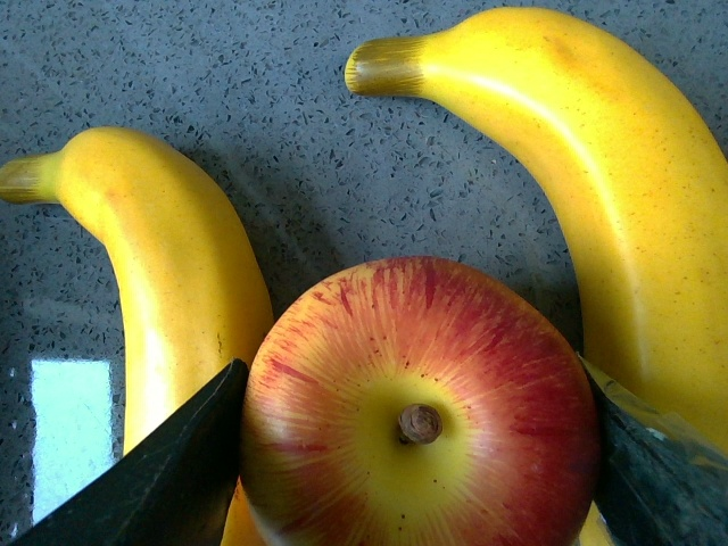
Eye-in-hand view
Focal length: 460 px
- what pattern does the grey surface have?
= small dark speckles
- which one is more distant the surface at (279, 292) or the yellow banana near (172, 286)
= surface at (279, 292)
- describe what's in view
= A red and yellow apple sits between dark gripper fingers, with yellow bananas on a speckled grey surface around it.
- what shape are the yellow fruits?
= long and curved
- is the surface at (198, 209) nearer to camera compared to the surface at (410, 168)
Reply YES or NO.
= YES
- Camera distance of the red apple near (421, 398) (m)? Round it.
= 0.08
